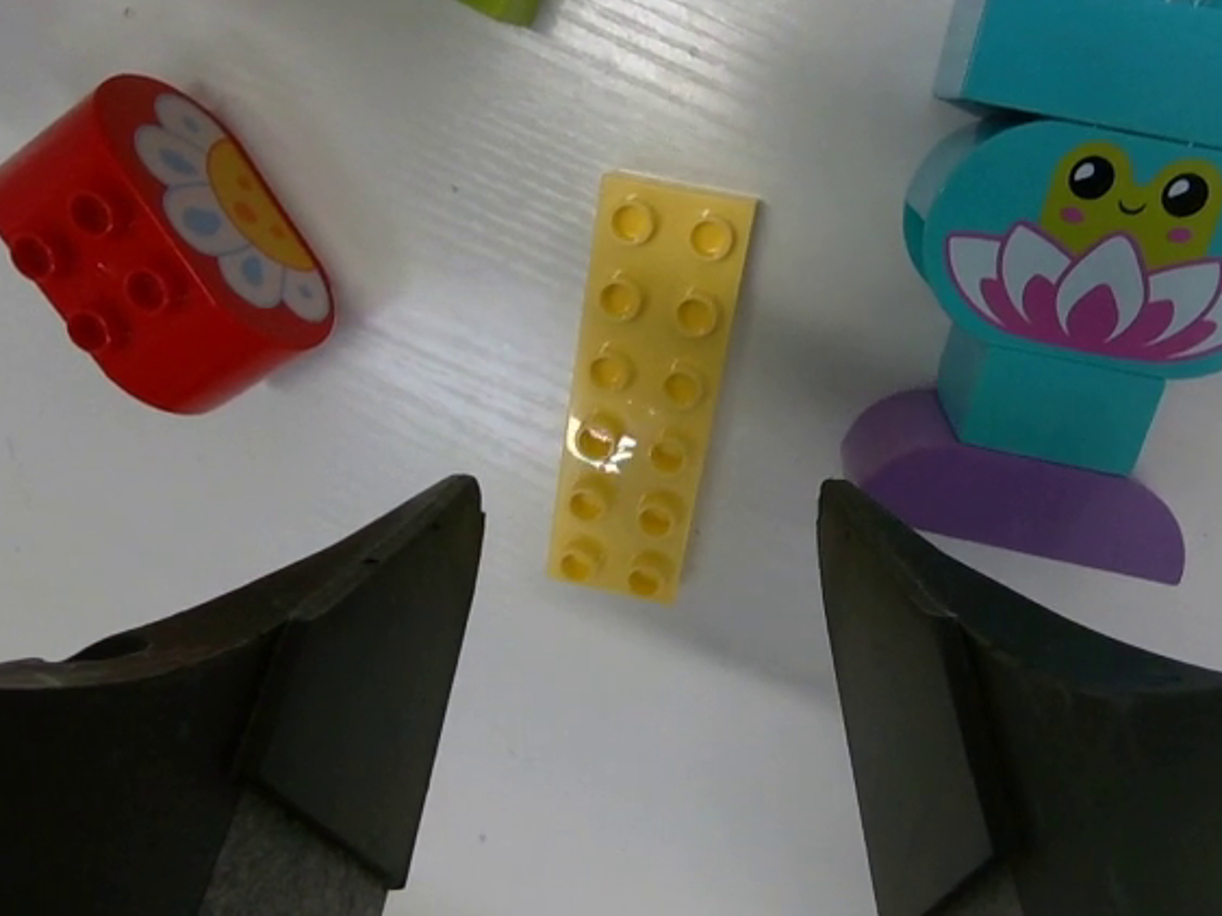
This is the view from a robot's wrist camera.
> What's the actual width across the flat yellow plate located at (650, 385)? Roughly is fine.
3 centimeters
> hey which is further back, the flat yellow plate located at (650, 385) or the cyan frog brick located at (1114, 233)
the flat yellow plate
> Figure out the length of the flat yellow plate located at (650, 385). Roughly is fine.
9 centimeters
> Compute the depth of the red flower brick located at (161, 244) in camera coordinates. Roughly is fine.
16 centimeters
